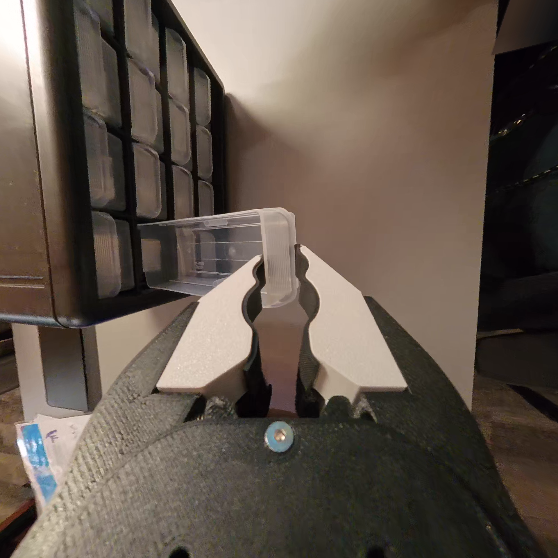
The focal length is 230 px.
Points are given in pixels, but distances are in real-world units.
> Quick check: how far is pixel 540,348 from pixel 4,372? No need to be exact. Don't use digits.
Two hundred twenty-six centimetres.
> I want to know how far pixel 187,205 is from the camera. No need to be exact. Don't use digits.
Twenty-five centimetres.
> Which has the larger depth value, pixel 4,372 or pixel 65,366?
Pixel 4,372.
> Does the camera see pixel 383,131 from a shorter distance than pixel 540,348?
Yes.
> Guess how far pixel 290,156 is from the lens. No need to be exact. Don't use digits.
Thirty-one centimetres.
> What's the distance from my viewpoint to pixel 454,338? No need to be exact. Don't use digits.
Twenty-nine centimetres.
